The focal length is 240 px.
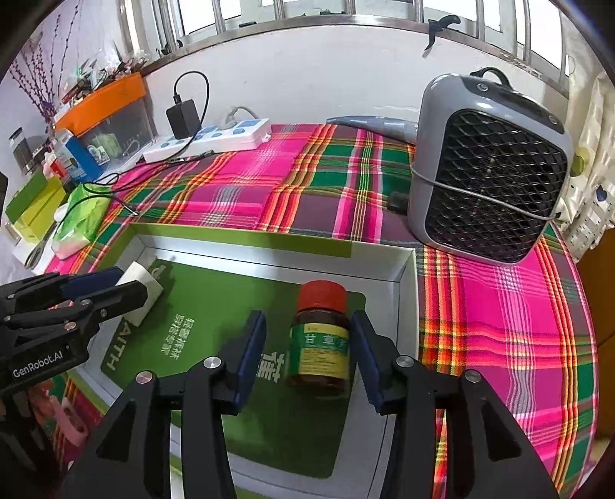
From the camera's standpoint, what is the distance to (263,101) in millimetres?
436

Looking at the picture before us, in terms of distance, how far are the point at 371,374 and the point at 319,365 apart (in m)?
0.029

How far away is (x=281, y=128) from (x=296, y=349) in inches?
14.52

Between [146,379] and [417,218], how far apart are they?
0.178 meters

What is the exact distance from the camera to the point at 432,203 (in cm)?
13.4

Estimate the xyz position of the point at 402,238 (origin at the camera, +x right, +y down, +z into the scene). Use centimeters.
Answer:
(7.6, -1.5, 17.6)

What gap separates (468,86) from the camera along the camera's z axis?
0.256 ft

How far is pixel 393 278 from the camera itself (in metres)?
0.148

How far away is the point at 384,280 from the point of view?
0.152m

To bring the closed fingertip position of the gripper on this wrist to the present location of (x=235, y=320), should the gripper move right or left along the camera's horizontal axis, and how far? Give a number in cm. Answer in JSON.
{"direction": "left", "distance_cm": 4.8}

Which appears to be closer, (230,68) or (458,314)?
(458,314)

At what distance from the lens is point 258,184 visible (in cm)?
24.5

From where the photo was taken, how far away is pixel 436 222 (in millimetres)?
142

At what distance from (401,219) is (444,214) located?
54 mm

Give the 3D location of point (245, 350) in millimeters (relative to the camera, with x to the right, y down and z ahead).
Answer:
(-23, 36, 84)

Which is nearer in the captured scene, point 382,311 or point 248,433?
point 248,433

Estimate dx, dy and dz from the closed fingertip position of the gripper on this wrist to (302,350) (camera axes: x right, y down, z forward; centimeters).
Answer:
(-0.3, 0.6, -2.5)

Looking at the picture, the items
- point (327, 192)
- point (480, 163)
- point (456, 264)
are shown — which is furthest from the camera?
point (327, 192)

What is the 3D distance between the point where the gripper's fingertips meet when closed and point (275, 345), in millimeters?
26

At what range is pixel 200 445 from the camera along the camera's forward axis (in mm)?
41

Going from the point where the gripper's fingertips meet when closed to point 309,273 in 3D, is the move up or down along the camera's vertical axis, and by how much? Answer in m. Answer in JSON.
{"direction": "up", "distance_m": 0.026}

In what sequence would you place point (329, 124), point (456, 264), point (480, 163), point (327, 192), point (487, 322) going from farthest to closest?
point (329, 124)
point (327, 192)
point (456, 264)
point (487, 322)
point (480, 163)

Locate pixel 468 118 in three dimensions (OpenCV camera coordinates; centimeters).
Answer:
(8.6, -7.4, 8.7)

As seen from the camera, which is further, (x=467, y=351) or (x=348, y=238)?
(x=348, y=238)

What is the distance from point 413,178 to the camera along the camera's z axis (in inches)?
5.67

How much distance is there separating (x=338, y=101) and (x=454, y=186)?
0.409 metres

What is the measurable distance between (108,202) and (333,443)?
42.2cm
